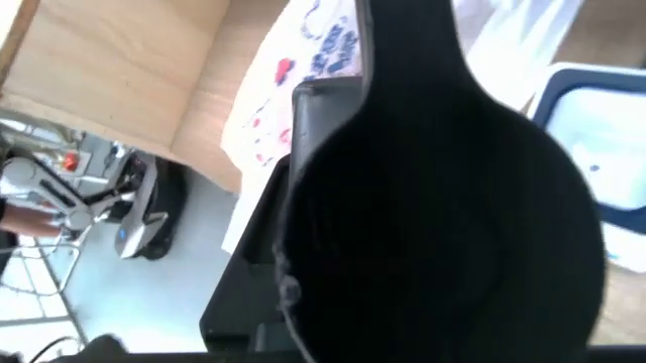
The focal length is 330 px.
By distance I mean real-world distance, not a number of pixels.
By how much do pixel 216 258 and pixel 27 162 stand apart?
2.814ft

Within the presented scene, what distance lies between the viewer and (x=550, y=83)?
0.233 m

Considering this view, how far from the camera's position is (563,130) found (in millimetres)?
223

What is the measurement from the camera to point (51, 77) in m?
0.495

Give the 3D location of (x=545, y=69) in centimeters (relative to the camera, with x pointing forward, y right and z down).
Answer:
(24.8, 17.1, -8.5)

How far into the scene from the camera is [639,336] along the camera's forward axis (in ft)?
0.729

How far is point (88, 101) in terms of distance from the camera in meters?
0.538

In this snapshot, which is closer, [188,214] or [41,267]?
[188,214]

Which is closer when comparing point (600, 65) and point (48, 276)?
point (600, 65)

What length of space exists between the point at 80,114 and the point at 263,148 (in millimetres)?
395

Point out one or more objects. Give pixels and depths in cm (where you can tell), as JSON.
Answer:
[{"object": "scanner", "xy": [596, 150], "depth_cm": 21.1}, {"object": "dark box", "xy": [237, 292]}]

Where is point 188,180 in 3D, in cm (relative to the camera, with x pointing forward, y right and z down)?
(186.4, -75.5, 0.2)

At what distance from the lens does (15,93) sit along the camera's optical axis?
0.474 metres

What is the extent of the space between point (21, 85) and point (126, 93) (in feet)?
0.451

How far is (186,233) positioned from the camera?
5.759 ft

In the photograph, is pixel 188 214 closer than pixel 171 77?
No

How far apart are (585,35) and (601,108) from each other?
12.1 centimetres

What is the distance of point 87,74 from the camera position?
1.719 ft
